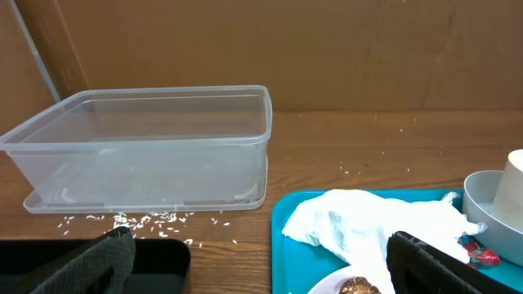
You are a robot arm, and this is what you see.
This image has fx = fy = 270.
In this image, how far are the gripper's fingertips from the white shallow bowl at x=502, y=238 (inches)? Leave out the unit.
11.1
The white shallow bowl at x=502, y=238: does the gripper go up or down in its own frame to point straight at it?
down
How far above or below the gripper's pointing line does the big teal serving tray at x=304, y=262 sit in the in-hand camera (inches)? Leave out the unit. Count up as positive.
-5.9
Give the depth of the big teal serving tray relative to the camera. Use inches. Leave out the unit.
10.6
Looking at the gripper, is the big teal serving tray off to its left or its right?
right
